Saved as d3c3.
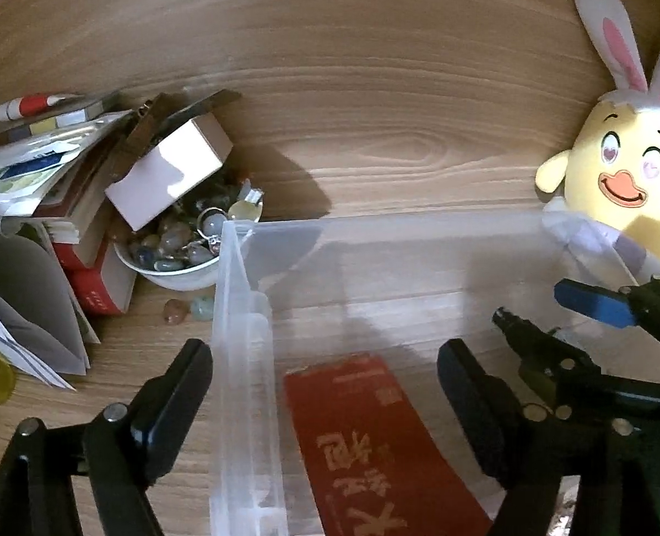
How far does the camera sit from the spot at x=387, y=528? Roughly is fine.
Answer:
86 mm
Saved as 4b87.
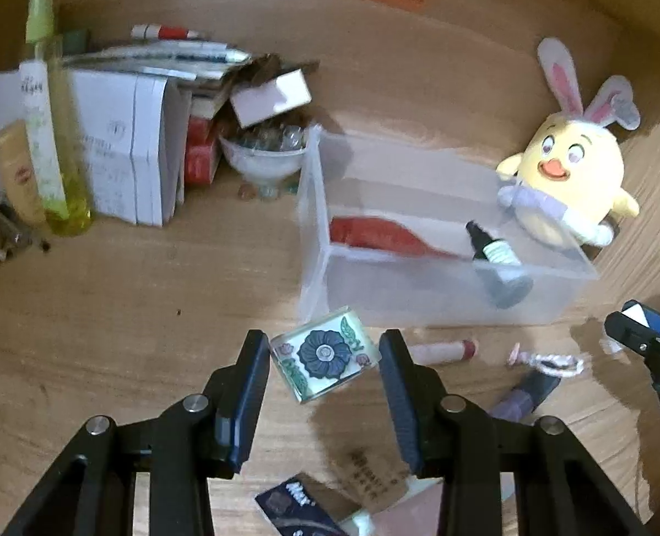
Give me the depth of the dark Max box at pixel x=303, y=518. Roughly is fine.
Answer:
131 mm
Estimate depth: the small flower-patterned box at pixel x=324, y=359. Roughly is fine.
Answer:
119 mm
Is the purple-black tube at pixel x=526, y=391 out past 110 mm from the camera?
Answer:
yes
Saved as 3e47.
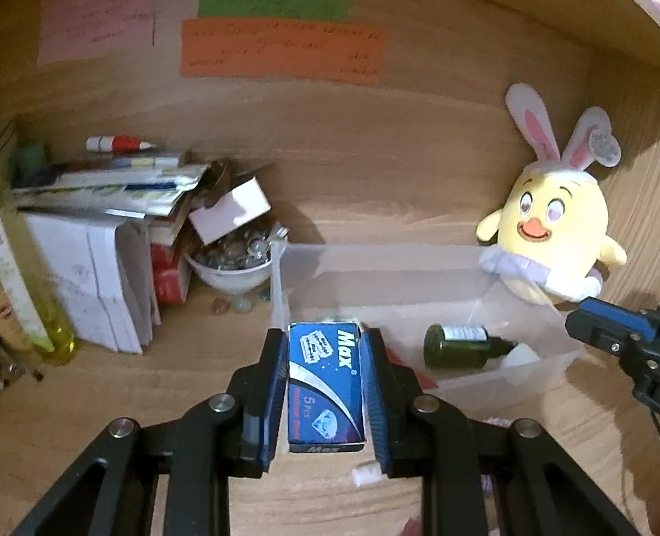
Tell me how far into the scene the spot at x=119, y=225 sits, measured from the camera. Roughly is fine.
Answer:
200 mm
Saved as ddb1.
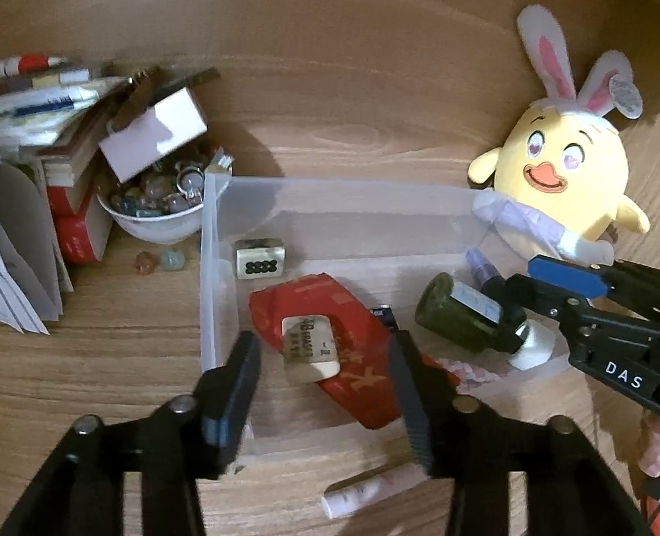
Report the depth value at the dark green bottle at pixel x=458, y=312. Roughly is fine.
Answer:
210 mm
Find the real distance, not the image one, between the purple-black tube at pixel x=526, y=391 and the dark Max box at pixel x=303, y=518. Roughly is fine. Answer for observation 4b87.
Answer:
169 mm
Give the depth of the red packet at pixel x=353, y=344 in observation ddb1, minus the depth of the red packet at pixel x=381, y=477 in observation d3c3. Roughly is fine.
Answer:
60 mm
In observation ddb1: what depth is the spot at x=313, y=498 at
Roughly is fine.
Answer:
154 mm
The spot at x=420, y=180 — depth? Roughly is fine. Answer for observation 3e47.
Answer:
400 mm
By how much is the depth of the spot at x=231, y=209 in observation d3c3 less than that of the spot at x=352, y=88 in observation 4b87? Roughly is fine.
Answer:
148 mm
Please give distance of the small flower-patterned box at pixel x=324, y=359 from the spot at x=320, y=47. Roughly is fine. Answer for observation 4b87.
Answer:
337 mm
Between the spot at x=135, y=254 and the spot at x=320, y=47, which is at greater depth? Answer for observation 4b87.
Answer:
the spot at x=320, y=47
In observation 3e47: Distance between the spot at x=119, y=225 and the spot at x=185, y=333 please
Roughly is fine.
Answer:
133 mm
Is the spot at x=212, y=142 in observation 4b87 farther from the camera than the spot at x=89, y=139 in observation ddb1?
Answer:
yes
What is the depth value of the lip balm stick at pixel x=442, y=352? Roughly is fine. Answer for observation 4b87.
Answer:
226 mm
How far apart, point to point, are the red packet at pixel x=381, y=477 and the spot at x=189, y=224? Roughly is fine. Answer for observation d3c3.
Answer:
173 mm
